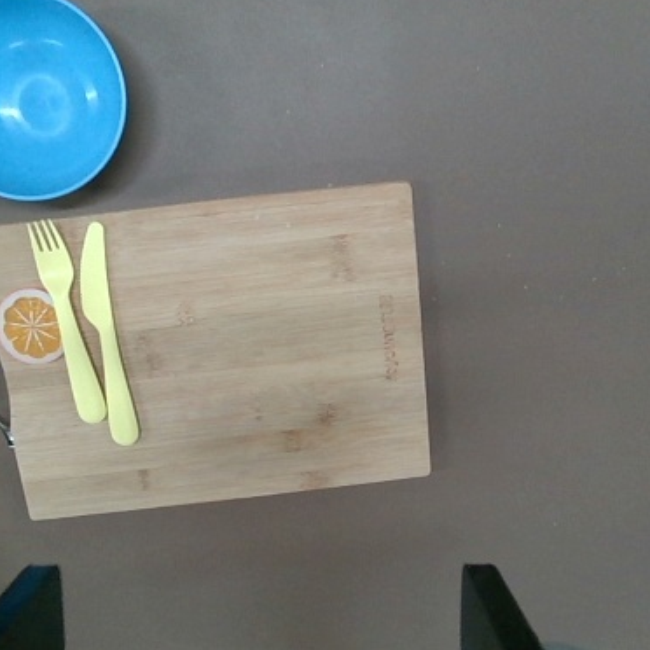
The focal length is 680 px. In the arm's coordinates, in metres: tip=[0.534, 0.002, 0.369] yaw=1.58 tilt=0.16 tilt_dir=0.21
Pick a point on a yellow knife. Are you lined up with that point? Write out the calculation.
Yellow knife: at (93, 268)
Spot straight below the gripper: (276, 289)
Offset right in the picture ≈ -0.135 m
Offset up in the picture ≈ 0.020 m
Picture right, in the arm's axes = (cos(yaw), sin(yaw)) = (cos(1.58), sin(1.58)) = (-0.009, 1.000)
Picture up, in the arm's axes = (-sin(yaw), cos(yaw)) = (-1.000, -0.009)
Move = offset right × picture right + offset up × picture up = -0.135 × (-0.009, 1.000) + 0.020 × (-1.000, -0.009) = (-0.019, -0.135) m
Target = tip + move = (0.534, 0.002) + (-0.019, -0.135) = (0.515, -0.133) m
Length of the move = √((-0.019)² + (-0.135)²) = 0.136 m
Lined up (within 0.02 m)? 0.136 ≥ 0.02, so no
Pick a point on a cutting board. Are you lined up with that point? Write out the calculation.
Cutting board: at (268, 311)
Spot straight below the gripper: (276, 289)
Offset right in the picture ≈ -0.006 m
Offset up in the picture ≈ -0.017 m
Picture right, in the arm's axes = (cos(yaw), sin(yaw)) = (cos(1.58), sin(1.58)) = (-0.009, 1.000)
Picture up, in the arm's axes = (-sin(yaw), cos(yaw)) = (-1.000, -0.009)
Move = offset right × picture right + offset up × picture up = -0.006 × (-0.009, 1.000) + (-0.017) × (-1.000, -0.009) = (0.017, -0.006) m
Target = tip + move = (0.534, 0.002) + (0.017, -0.006) = (0.551, -0.004) m
Length of the move = √(0.017² + (-0.006)²) = 0.018 m
Lined up (within 0.02 m)? 0.018 < 0.02, so yes
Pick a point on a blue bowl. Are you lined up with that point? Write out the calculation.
Blue bowl: at (18, 76)
Spot straight below the gripper: (276, 289)
Offset right in the picture ≈ -0.176 m
Offset up in the picture ≈ 0.158 m
Picture right, in the arm's axes = (cos(yaw), sin(yaw)) = (cos(1.58), sin(1.58)) = (-0.009, 1.000)
Picture up, in the arm's axes = (-sin(yaw), cos(yaw)) = (-1.000, -0.009)
Move = offset right × picture right + offset up × picture up = -0.176 × (-0.009, 1.000) + 0.158 × (-1.000, -0.009) = (-0.156, -0.177) m
Target = tip + move = (0.534, 0.002) + (-0.156, -0.177) = (0.378, -0.175) m
Length of the move = √((-0.156)² + (-0.177)²) = 0.236 m
Lined up (within 0.02 m)? 0.236 ≥ 0.02, so no
